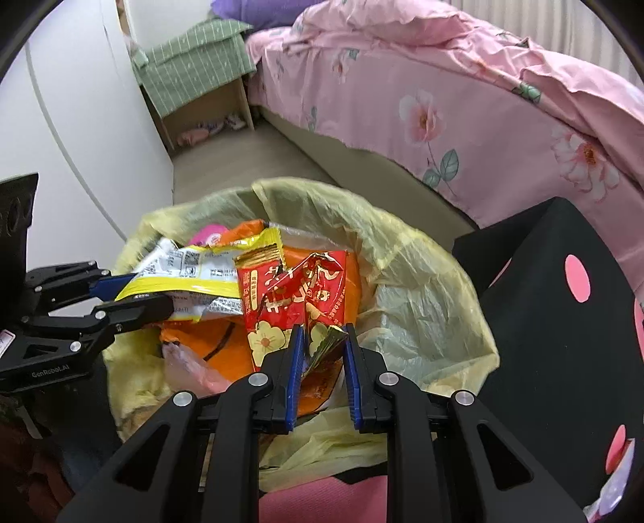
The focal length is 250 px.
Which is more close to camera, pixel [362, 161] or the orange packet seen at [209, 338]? The orange packet seen at [209, 338], it seems.
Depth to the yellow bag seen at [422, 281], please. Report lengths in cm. 13.5 cm, roughly.
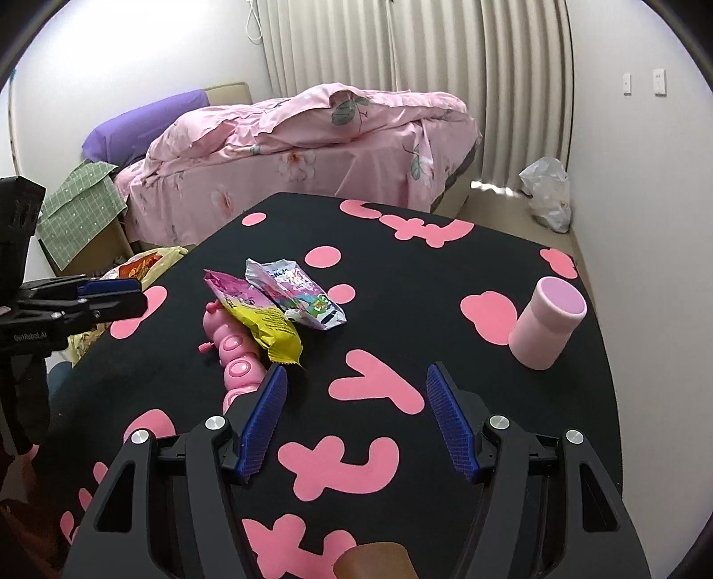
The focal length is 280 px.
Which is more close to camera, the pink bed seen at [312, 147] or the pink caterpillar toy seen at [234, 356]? The pink caterpillar toy, it seems.
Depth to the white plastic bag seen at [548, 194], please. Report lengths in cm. 124.2 cm, roughly.
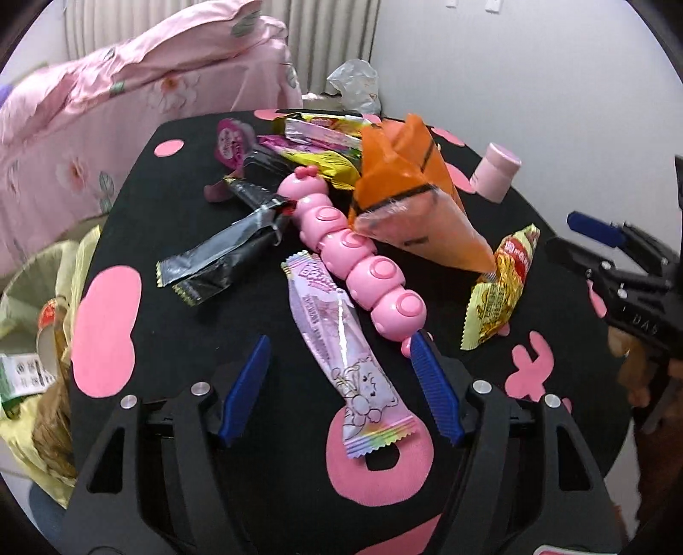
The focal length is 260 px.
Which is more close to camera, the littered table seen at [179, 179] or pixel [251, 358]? Pixel [251, 358], it seems.
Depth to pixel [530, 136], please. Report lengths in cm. 56.9 cm, roughly.
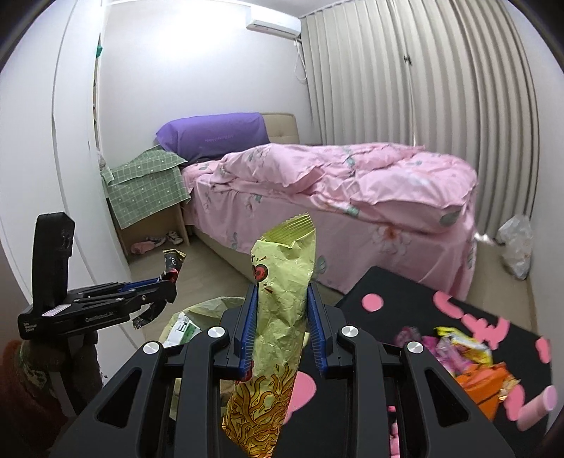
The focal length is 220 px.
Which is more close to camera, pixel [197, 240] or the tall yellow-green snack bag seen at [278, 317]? The tall yellow-green snack bag seen at [278, 317], it seems.
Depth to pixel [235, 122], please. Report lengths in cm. 192.2 cm, roughly.
